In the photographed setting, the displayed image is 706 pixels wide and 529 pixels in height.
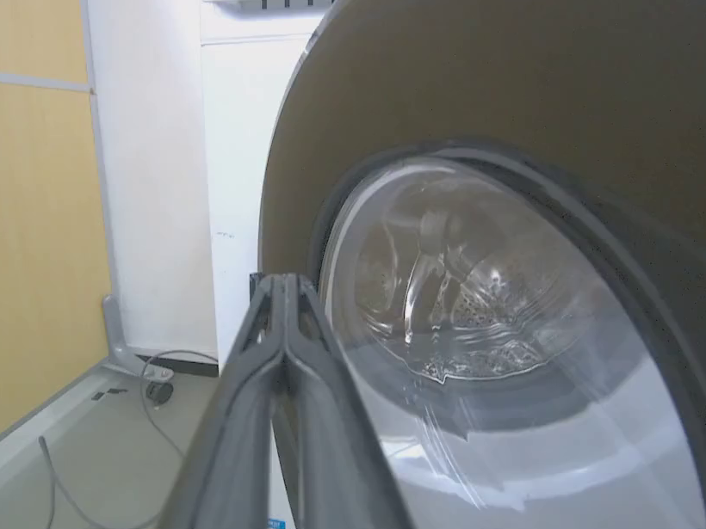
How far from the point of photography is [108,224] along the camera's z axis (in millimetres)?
1018

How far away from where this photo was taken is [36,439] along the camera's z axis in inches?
33.45

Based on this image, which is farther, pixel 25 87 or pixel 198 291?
pixel 198 291

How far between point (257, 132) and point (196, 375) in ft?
2.94

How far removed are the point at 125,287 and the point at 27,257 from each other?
0.989ft

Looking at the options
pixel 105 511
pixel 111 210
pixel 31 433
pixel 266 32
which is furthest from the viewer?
pixel 111 210

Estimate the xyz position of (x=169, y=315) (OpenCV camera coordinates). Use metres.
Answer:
(-0.500, 0.140, 1.090)

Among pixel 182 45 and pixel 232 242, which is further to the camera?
pixel 182 45

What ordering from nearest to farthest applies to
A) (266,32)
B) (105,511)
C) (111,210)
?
(266,32) < (105,511) < (111,210)

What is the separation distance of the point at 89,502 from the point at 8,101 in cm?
78.3

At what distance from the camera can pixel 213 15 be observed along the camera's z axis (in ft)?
1.30

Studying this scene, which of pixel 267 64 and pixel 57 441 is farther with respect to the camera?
pixel 57 441

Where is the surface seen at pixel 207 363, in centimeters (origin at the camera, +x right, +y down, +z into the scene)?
(-39.5, 27.2, 110.6)

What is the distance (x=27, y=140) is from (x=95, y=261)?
33.1 cm

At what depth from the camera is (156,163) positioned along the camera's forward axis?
38.11 inches

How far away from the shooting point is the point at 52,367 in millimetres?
872

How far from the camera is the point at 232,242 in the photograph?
0.45 meters

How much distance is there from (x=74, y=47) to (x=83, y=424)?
2.886 feet

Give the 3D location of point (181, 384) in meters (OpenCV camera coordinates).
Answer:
(-0.463, 0.325, 1.084)

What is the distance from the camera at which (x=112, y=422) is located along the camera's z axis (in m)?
0.93

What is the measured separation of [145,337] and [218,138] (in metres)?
0.90

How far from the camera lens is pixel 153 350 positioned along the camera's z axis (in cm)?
112.8

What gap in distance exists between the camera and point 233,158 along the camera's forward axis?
0.42 m
